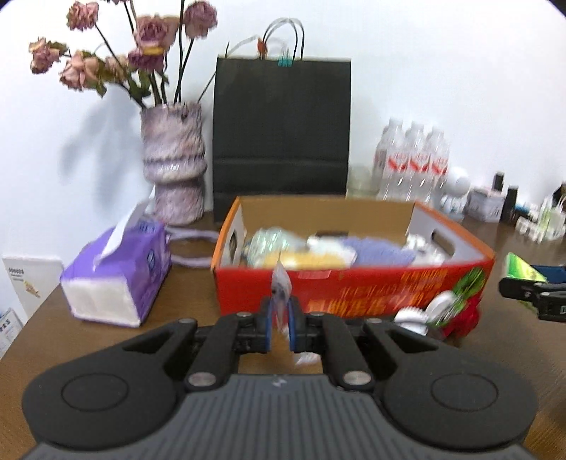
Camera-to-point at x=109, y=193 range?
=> 58.7 cm
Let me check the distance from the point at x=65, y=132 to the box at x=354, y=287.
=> 78.6 cm
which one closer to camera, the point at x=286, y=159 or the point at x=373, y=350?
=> the point at x=373, y=350
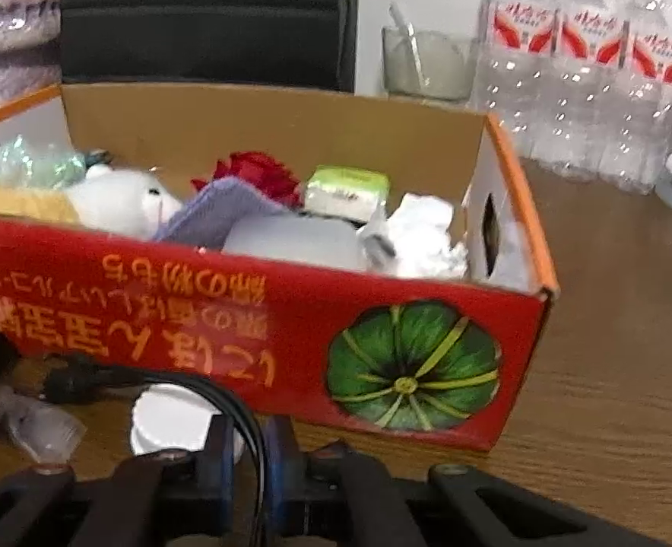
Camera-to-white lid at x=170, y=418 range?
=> 17.8 cm
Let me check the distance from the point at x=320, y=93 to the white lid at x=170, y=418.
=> 26.5 cm
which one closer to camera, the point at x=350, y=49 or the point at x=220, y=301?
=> the point at x=220, y=301
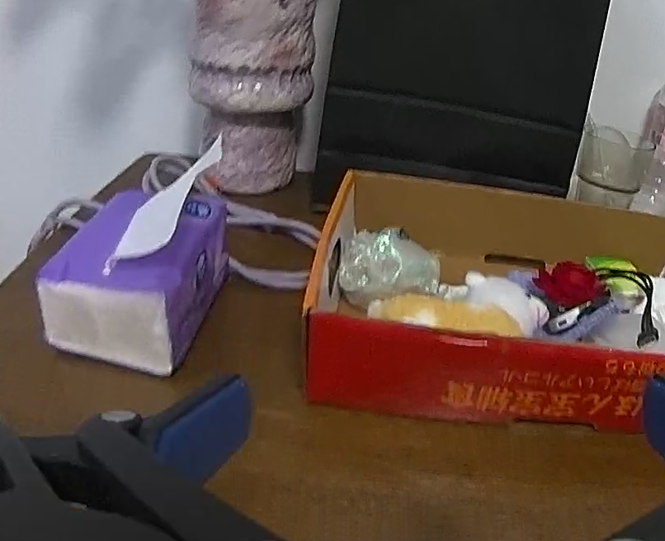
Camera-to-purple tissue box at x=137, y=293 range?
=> 37.4 cm
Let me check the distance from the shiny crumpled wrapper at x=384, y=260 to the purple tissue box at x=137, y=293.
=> 18.5 cm
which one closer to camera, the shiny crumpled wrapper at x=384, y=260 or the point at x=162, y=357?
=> the point at x=162, y=357
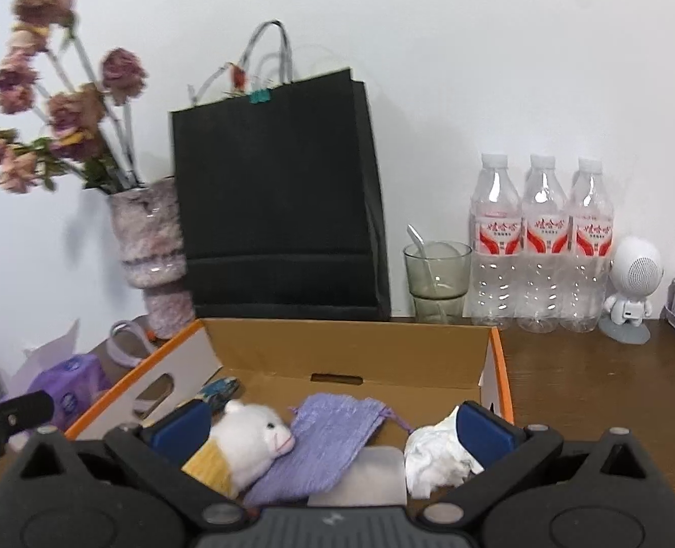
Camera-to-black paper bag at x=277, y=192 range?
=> 42.8 cm
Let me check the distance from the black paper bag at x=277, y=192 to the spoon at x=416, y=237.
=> 20.2 cm
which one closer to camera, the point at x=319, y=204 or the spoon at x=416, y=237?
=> the point at x=319, y=204
